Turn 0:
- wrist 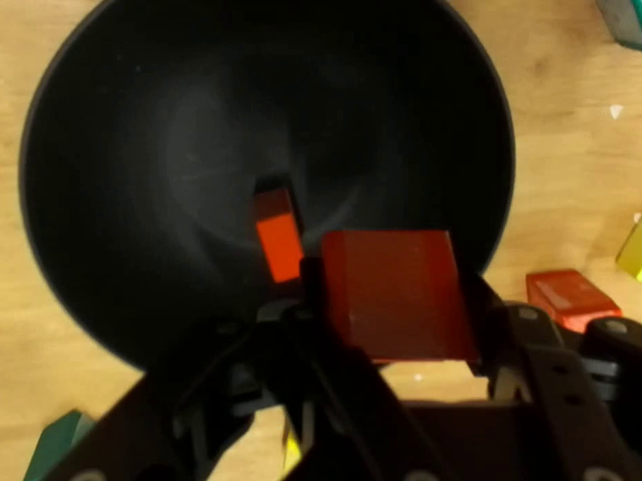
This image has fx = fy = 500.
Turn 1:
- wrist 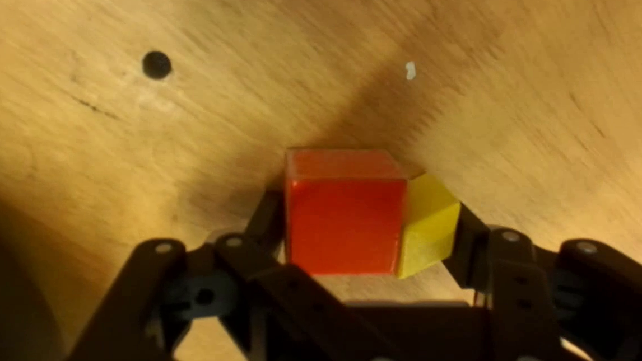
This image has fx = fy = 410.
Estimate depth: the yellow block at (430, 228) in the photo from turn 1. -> 137 millimeters.
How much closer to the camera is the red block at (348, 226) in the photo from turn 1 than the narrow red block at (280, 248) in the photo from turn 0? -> 89 millimeters.
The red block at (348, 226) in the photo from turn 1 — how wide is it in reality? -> 37 millimeters.
